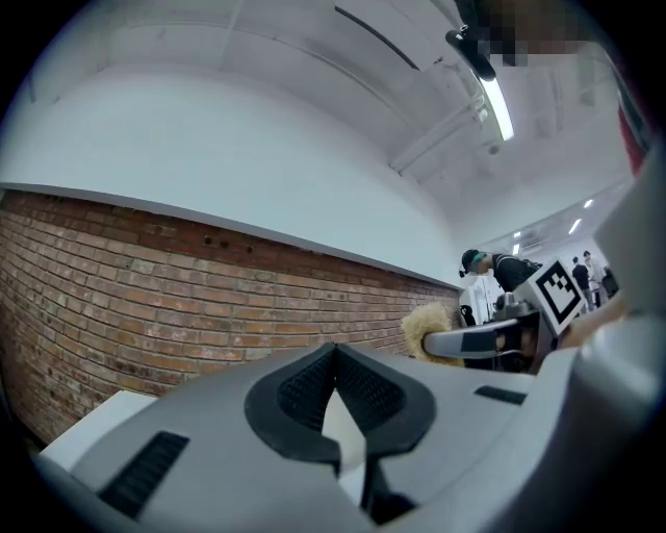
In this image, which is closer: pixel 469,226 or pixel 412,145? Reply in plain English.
In the comparison between pixel 469,226 and pixel 412,145, the closer to the camera is pixel 412,145.
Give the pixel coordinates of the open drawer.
This photo doesn't show any open drawer.
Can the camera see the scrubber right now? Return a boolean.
true
